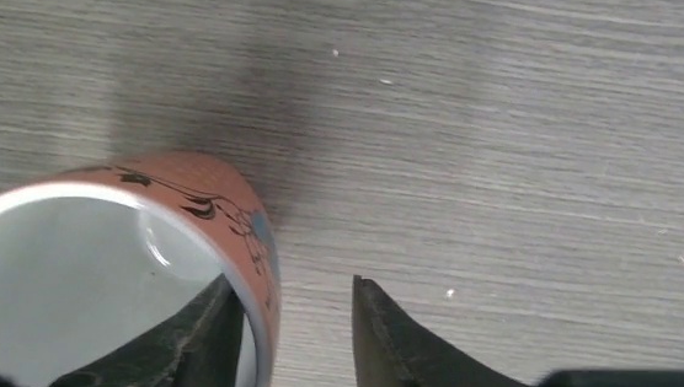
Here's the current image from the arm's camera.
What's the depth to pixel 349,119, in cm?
That's 20.7 centimeters.
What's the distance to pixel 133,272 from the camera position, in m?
Maybe 0.195 meters.
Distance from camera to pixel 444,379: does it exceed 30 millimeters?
Yes
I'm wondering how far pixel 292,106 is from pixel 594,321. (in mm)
Looks like 157 millimeters.
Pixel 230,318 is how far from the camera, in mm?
I'd say 122 millimeters.
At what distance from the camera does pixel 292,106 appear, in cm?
20.5 centimeters.
